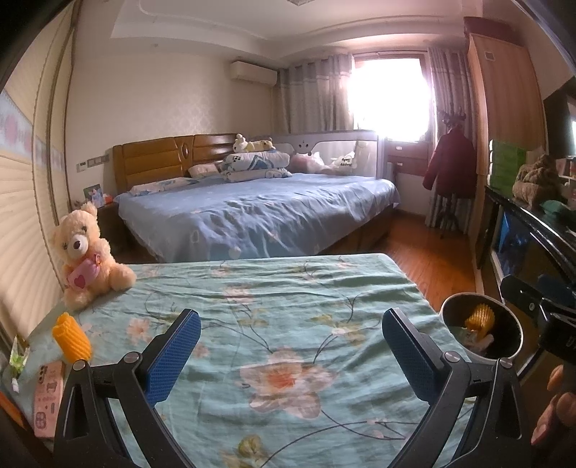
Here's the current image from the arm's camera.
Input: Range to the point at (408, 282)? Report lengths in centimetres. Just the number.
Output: 39.0
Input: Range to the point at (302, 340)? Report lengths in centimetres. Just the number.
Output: 28.6
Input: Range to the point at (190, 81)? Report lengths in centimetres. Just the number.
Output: 197.8
